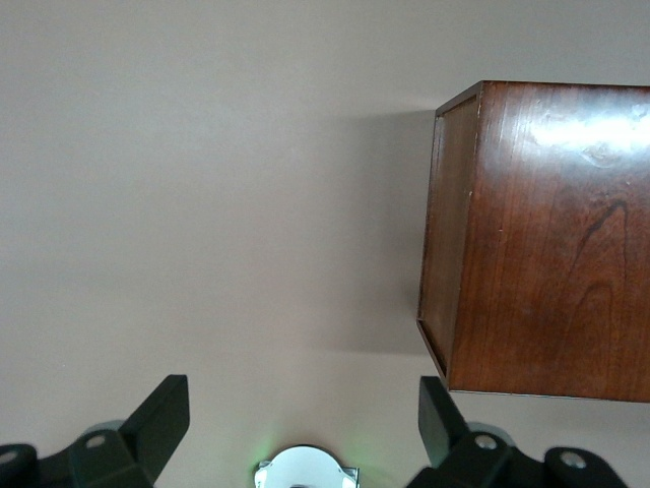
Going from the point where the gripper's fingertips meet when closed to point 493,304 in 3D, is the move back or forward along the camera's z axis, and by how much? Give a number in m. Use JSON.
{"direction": "forward", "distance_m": 0.271}

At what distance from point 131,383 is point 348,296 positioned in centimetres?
43.0

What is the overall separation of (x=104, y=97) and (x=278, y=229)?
344 mm

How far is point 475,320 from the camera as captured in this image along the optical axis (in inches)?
17.32

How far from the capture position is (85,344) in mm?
700

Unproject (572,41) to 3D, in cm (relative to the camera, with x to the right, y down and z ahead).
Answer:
(35.7, -30.3, 57.0)

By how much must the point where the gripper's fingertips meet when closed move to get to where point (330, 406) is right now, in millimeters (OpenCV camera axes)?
(15, 220, 539)

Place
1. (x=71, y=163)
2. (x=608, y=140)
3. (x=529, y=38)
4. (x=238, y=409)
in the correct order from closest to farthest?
(x=608, y=140)
(x=529, y=38)
(x=71, y=163)
(x=238, y=409)

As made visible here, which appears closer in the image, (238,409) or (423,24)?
(423,24)

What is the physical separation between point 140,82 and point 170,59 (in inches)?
2.35

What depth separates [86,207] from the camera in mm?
651

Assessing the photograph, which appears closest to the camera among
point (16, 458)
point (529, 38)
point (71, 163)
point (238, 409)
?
point (16, 458)

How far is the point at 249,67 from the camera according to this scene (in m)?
0.597

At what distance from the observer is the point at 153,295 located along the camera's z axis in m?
0.676

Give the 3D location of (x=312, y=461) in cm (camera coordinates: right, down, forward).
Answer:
(-2.9, 38.4, 70.7)

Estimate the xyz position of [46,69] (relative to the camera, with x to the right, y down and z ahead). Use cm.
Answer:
(-44.1, -28.0, 61.1)

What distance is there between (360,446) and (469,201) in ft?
1.701

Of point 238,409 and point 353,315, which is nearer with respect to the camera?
point 353,315

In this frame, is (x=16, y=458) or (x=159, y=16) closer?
(x=16, y=458)

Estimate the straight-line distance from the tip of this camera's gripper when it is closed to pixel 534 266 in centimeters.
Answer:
35.3

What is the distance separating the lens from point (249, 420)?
0.717 meters

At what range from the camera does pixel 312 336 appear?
678mm

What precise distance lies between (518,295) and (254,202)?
0.408 meters

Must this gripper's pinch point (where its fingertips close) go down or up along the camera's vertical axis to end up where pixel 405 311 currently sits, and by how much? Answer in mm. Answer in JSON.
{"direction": "down", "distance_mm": 44}

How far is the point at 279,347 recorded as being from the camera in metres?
0.685

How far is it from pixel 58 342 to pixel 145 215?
29.4 cm

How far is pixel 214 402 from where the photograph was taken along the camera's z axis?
71.2cm
